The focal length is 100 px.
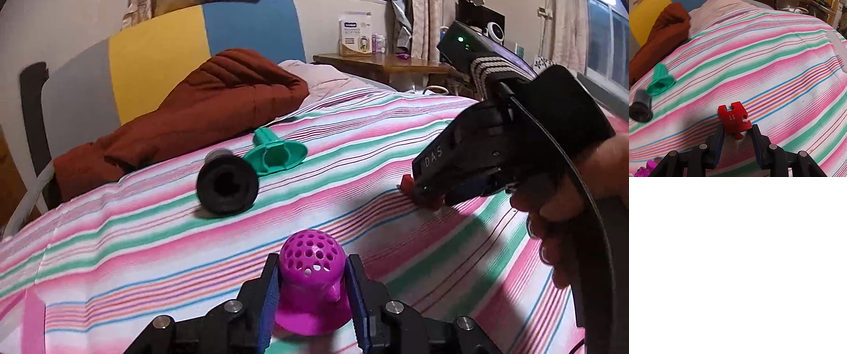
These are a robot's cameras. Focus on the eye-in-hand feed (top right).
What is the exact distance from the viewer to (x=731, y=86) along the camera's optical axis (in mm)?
150

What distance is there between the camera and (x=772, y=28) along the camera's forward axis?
0.699ft

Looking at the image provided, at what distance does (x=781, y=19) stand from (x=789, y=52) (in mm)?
157

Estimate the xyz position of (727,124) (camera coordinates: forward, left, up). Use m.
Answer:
(0.113, 0.012, -0.042)

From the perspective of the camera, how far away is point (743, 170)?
0.09 metres

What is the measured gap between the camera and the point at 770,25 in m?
0.22

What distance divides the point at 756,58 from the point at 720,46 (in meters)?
0.08

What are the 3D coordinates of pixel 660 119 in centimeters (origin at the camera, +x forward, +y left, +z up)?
(14.2, 14.1, -5.2)

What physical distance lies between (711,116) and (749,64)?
0.327 feet

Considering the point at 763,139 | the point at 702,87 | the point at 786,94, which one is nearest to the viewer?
the point at 763,139

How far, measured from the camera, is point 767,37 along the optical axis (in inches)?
7.69

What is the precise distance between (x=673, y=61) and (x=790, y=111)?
25.9 centimetres

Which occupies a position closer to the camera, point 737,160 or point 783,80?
point 737,160

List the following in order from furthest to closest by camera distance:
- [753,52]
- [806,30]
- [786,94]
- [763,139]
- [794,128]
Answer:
[806,30] > [753,52] > [786,94] > [794,128] > [763,139]

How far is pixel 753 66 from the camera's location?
6.38 inches

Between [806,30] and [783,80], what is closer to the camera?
[783,80]

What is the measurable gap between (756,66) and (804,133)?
12.1 centimetres

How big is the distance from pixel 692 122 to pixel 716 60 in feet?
0.37

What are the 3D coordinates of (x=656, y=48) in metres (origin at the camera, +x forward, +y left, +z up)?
(0.182, 0.200, 0.106)

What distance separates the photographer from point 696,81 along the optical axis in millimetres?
166

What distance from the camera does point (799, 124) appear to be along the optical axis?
10.9 cm

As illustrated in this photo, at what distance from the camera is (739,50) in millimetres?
185
